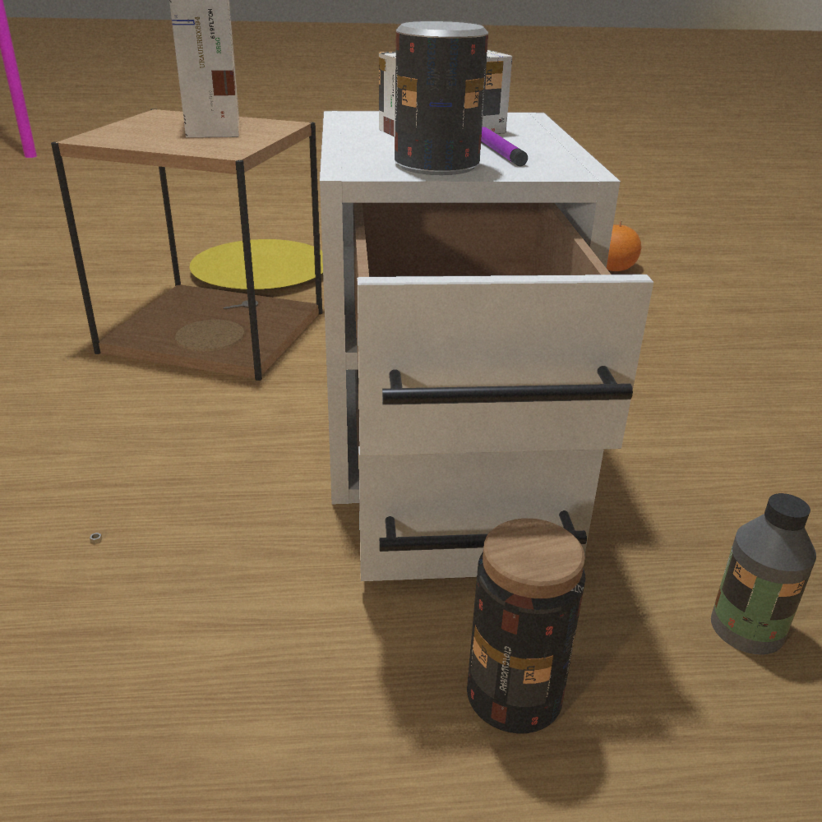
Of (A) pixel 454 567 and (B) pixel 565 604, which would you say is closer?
(B) pixel 565 604

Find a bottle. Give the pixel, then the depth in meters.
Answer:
(765, 577), 0.614 meters

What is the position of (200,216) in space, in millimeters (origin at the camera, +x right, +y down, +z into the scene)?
(-422, -391, 1591)

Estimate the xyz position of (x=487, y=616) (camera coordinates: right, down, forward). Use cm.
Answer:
(5.2, 13.9, 53.7)

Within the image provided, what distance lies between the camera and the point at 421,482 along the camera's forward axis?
63.7 cm

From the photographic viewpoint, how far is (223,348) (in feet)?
3.49

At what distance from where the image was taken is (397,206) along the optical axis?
2.540ft

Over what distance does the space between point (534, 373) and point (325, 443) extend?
1.315ft

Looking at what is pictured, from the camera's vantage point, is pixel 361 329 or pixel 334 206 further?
pixel 334 206

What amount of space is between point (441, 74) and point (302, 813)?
547 millimetres

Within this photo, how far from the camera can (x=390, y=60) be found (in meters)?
0.75

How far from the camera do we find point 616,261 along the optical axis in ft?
4.42

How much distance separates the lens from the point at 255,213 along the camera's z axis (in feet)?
5.31

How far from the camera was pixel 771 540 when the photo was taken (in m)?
0.61

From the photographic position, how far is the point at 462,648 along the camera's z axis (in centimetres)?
65.1

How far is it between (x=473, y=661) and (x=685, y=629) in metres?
0.21

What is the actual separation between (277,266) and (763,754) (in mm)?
1046

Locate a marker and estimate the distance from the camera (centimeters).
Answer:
[504, 147], 71.0 centimeters

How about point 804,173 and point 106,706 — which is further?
point 804,173
